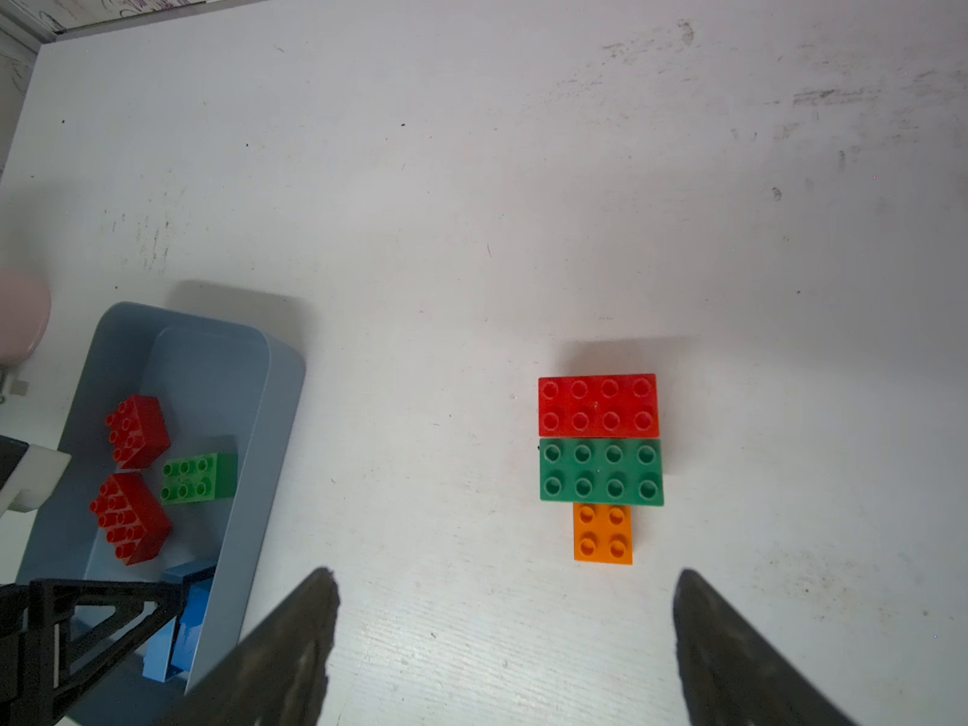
[request] When the gripper slides sideways to push the smaller orange brick at [603, 533], which side of the gripper trails, right or left, from the camera's view?
[reply] left
[request] Turned upside down, would this picture show the green brick at [591, 470] on the gripper's right?
[reply] no
